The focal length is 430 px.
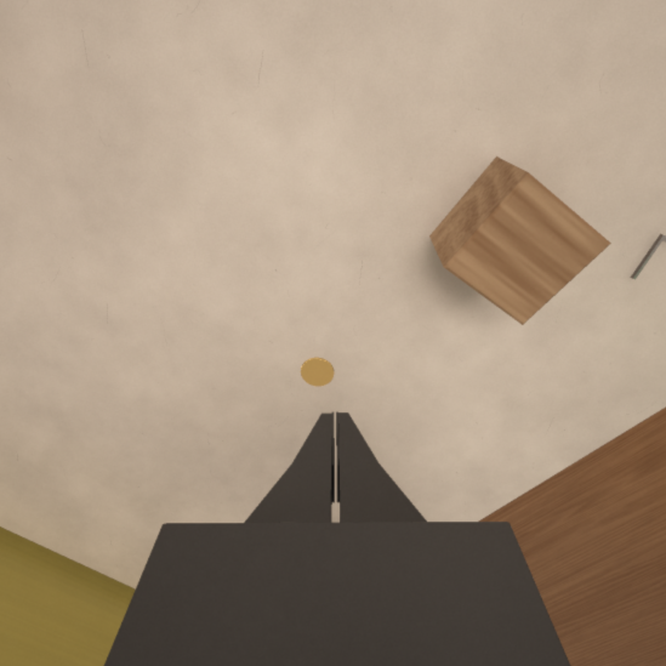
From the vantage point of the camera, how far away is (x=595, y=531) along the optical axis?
1.302 m

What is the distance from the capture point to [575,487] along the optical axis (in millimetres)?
1214

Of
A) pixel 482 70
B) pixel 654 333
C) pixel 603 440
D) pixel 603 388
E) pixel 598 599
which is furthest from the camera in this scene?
pixel 598 599

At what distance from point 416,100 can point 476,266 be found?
90 mm

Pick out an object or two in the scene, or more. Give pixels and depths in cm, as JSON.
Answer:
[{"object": "coin", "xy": [317, 371], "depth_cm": 29.9}, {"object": "cube", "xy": [514, 240], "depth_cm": 19.5}]

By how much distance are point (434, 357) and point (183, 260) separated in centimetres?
17.4

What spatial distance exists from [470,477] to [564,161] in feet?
0.774

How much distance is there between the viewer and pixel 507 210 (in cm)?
18.9

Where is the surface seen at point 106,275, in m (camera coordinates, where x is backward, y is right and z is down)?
(-0.274, -0.145, -0.036)

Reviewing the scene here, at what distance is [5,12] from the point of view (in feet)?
0.679

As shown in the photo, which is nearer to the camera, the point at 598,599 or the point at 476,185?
the point at 476,185

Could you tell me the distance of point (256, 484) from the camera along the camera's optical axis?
0.362 m

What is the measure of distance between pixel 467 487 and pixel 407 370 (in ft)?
0.412

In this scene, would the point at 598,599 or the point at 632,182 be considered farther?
the point at 598,599

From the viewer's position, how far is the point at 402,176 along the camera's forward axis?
0.234 metres

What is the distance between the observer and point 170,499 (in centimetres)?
37.7

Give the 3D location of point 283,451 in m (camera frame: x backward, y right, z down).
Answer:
(-0.341, -0.040, 0.094)

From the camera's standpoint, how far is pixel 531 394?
30.1 cm
